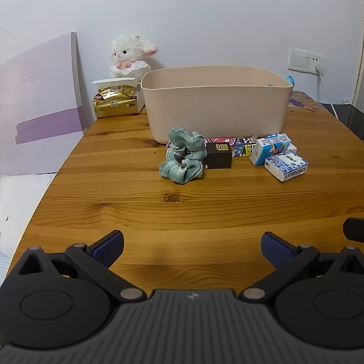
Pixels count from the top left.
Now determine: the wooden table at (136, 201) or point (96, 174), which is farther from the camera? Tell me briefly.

Probably point (96, 174).

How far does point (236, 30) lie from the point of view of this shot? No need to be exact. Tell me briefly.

Close to 58 centimeters.

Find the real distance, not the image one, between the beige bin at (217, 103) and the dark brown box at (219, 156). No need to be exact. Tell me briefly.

It's about 9 centimeters.

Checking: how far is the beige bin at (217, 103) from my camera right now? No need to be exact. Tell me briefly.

About 34 centimeters.

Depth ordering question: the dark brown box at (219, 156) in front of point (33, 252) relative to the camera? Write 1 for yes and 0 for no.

0

